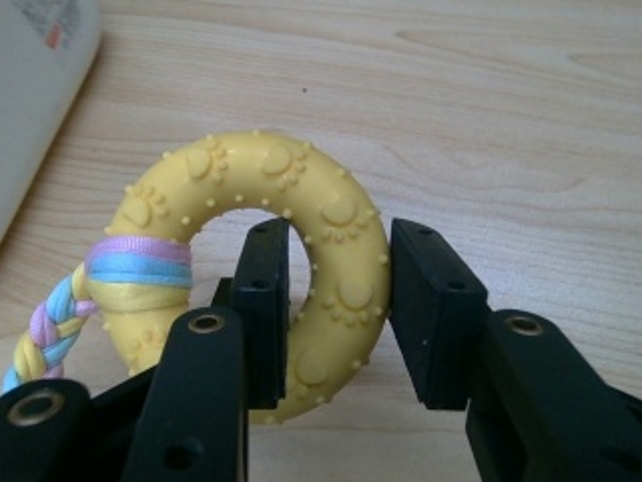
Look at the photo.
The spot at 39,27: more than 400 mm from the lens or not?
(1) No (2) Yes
1
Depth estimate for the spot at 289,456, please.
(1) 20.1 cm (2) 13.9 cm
2
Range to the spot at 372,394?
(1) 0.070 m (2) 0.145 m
2
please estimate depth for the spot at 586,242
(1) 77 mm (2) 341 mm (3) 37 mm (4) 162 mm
4
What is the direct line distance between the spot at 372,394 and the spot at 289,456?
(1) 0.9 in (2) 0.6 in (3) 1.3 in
3
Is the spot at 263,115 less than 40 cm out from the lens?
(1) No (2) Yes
2
